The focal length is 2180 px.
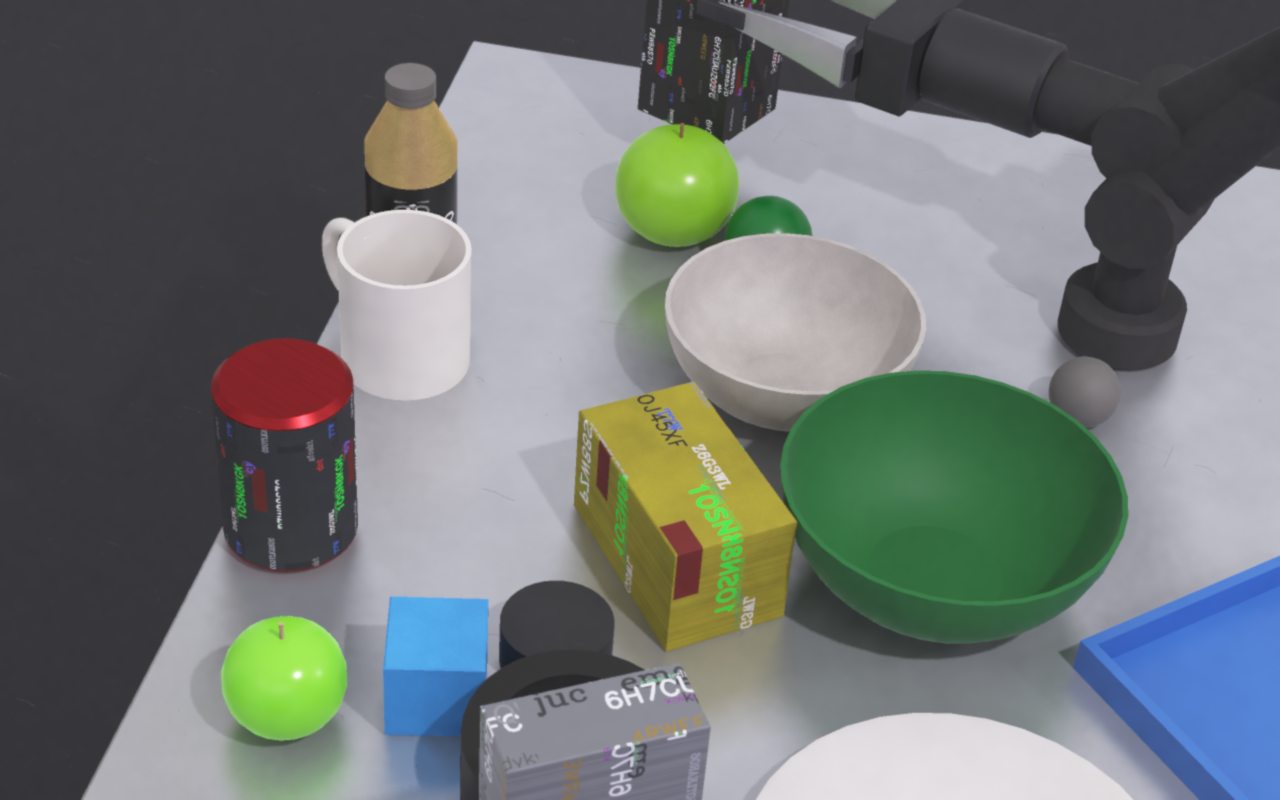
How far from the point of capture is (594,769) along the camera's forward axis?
2.919 feet

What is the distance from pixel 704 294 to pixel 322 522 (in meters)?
0.30

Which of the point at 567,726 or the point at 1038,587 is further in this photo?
the point at 1038,587

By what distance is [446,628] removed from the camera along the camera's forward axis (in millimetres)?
1096

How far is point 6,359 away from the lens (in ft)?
7.94

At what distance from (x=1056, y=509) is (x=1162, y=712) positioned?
0.481 ft

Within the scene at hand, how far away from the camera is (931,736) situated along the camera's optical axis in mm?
1106

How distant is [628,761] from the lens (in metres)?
0.89

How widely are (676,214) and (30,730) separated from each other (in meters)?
0.95

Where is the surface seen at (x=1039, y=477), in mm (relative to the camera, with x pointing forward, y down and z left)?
(1234, 44, -226)

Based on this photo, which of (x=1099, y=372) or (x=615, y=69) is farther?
(x=615, y=69)

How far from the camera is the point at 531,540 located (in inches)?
48.05

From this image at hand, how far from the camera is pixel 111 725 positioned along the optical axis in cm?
202.8

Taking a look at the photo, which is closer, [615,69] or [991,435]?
[991,435]

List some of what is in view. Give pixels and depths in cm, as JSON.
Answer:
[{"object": "cube", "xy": [432, 663], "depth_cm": 107.7}]

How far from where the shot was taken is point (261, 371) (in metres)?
1.15

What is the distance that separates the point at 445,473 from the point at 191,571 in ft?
3.27

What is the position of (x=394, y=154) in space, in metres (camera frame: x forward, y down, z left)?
(1.304, -0.147, 0.147)
